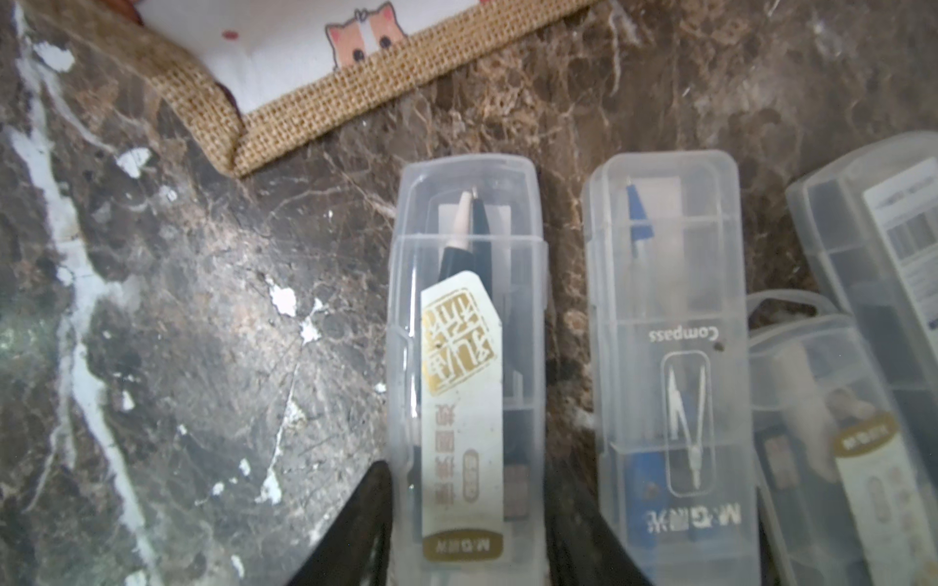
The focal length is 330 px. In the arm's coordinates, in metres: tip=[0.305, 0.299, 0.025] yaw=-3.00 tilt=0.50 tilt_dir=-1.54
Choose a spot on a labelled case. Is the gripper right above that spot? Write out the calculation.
Labelled case: at (662, 226)
Spot straight below the gripper: (469, 479)
Gap right in the image ~ 0.057 m
Gap up in the image ~ 0.070 m
Image right, in the arm's axes = (cos(yaw), sin(yaw)) = (cos(-3.00), sin(-3.00)) = (-0.990, -0.141)
Image up, in the arm's axes = (-sin(yaw), cos(yaw)) = (0.141, -0.990)
Move = gap right * image right + gap up * image up = 0.057 * (-0.990, -0.141) + 0.070 * (0.141, -0.990) = (-0.047, -0.077) m
Goal = tip + move = (0.305, 0.299) + (-0.047, -0.077) = (0.258, 0.222) m
Distance to move = sqrt((-0.047)**2 + (-0.077)**2) = 0.090 m
Lined up (within 0.02 m)? 0.090 >= 0.02, so no
